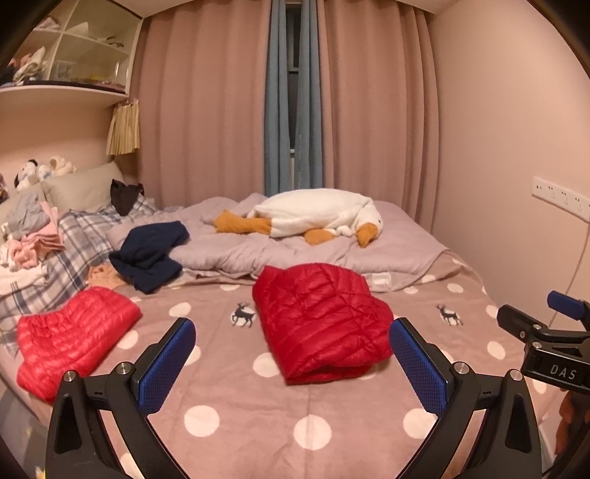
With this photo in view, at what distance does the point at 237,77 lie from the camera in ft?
3.88

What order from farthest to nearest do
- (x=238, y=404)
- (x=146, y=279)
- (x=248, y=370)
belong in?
(x=146, y=279), (x=248, y=370), (x=238, y=404)

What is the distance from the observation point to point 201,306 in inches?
18.11

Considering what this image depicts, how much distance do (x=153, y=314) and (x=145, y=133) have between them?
4.922ft

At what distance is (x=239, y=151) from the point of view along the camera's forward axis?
1.36 metres

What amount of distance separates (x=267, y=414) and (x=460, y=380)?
0.889ft

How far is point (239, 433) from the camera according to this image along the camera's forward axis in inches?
7.87

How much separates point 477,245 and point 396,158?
0.74m

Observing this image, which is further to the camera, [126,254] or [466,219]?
[466,219]

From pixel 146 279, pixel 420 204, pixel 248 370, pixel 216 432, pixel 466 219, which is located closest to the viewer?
pixel 216 432

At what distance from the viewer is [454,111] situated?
3.437 ft

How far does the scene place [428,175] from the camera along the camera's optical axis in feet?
4.31

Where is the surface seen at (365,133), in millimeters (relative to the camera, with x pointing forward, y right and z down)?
(1282, 437, -670)

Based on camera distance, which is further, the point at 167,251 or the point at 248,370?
the point at 167,251

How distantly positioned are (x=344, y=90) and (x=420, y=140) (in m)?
0.59

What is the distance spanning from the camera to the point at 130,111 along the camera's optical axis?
42.57 inches

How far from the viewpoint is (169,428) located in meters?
0.19

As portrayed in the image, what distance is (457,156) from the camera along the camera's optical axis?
1.12 metres

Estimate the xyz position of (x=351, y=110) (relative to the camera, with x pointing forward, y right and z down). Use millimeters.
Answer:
(1236, 348, -815)

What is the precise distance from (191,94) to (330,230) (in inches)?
51.52

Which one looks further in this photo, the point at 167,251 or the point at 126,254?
the point at 167,251

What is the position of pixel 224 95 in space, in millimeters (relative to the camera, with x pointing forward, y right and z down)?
(1229, -456, -948)

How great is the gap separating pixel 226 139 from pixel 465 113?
1545 millimetres
